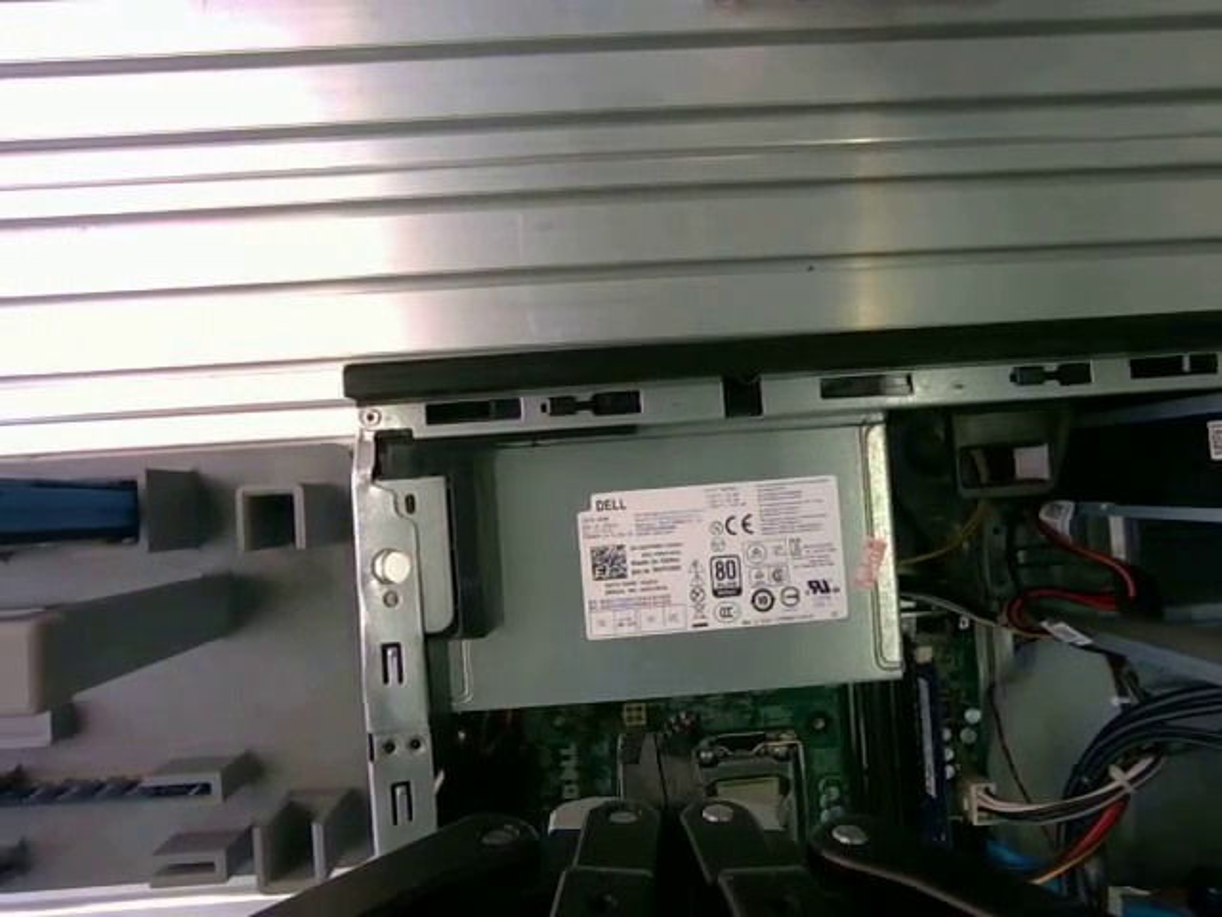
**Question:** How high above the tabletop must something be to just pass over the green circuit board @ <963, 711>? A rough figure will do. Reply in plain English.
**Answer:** Measured up from the tabletop, the highest point of the green circuit board @ <963, 711> is at 19 mm.

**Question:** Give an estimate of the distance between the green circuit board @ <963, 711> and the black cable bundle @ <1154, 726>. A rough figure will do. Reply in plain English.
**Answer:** The distance of the green circuit board @ <963, 711> from the black cable bundle @ <1154, 726> is about 77 mm.

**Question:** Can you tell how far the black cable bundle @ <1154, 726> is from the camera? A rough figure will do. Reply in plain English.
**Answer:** The black cable bundle @ <1154, 726> is at a depth of 306 mm.

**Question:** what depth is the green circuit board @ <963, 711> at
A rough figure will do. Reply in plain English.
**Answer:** From the lens, the green circuit board @ <963, 711> is about 360 mm away.

